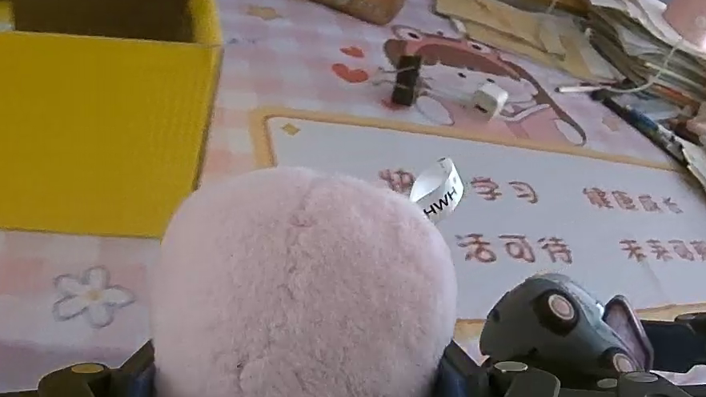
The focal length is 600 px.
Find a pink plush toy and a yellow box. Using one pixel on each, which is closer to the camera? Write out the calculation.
Pink plush toy: at (302, 302), depth ≈ 10.5 cm
Yellow box: at (71, 122), depth ≈ 25.6 cm
Compare the depths: 10.5 < 25.6
Answer: pink plush toy
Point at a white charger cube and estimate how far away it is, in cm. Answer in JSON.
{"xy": [490, 96], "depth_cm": 51.1}
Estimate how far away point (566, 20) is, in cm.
83.9
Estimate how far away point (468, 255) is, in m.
0.373
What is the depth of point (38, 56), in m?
0.231
